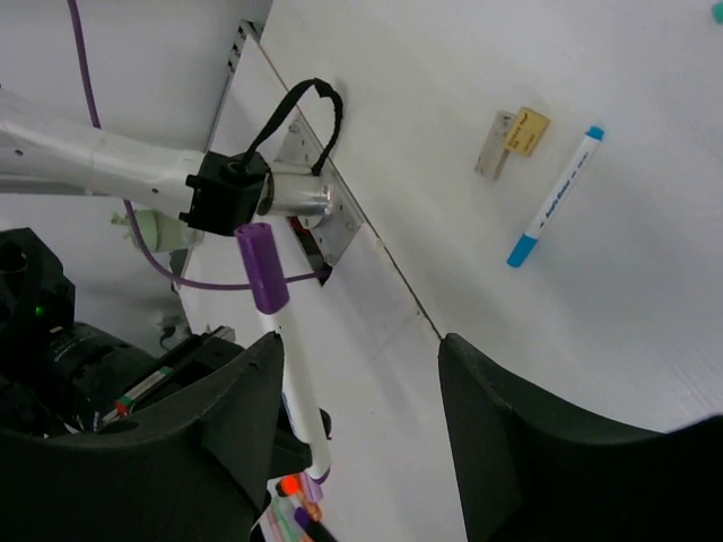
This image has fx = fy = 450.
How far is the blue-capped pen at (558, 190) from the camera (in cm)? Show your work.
Real size ≈ 12.2 cm
Edges: (512, 266), (599, 126)
Size in the image = sqrt((599 - 512)^2 + (266 - 126)^2) = 165 px
Distance = focal length * real size / size in the image = 450 * 12.2 / 165 = 33.3 cm
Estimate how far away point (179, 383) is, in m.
0.21
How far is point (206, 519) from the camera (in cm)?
7.5
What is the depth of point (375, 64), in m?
0.48
